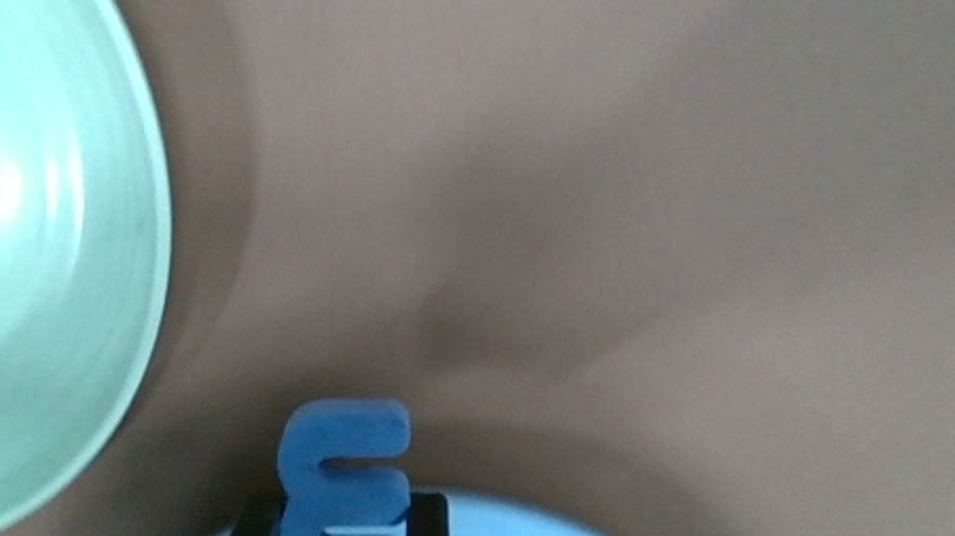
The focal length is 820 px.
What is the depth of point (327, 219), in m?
0.207
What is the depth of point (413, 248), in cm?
20.8
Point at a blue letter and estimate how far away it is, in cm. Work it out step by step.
Location: (344, 490)
Endpoints: (284, 497), (409, 497)
Span in pixels = 409 - 284 = 125 px
Physical span: about 2.3 cm
Depth = focal length * physical span / span in pixels = 820 * 2.3 / 125 = 15.1 cm
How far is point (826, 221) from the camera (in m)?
0.200
